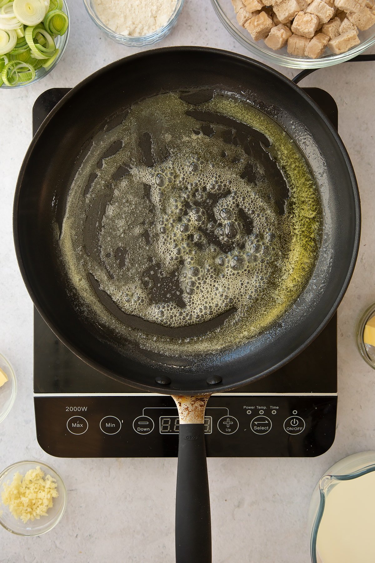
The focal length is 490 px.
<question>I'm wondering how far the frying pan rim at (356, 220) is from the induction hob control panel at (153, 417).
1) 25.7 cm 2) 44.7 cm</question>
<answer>1</answer>
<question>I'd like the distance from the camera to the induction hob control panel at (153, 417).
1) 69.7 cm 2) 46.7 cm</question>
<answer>2</answer>
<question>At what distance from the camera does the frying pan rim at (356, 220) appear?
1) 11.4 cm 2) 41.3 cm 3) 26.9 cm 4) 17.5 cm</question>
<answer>2</answer>
